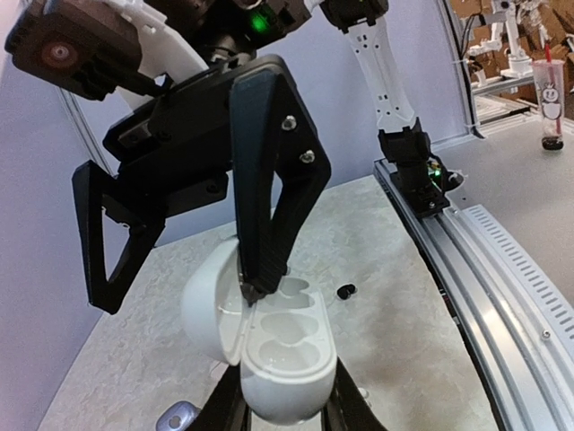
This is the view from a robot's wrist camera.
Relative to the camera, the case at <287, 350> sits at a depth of 0.07 m.
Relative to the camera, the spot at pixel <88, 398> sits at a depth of 0.39 m.
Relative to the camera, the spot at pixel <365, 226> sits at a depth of 0.55 m.
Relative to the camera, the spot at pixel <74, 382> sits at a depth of 0.43 m.
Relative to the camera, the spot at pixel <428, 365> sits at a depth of 0.27 m.
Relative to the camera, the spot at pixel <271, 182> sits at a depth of 0.10 m.
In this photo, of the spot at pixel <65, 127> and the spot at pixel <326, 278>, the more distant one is the spot at pixel <65, 127>.
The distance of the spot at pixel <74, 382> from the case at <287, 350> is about 0.62 m.
